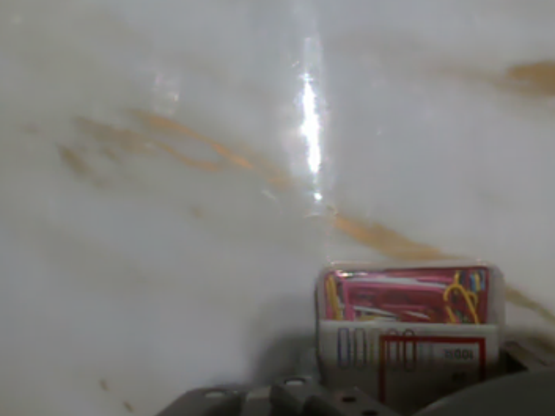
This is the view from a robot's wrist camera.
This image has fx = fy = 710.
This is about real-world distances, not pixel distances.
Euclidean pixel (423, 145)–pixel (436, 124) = 0.8 centimeters
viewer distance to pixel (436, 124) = 22.8 centimeters
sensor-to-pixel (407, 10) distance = 23.0 centimeters
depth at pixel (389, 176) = 22.8 centimeters
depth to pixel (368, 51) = 22.9 centimeters
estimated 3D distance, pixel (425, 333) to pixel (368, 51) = 9.4 centimeters
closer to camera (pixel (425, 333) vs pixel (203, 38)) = Pixel (425, 333)
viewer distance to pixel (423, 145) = 22.8 centimeters
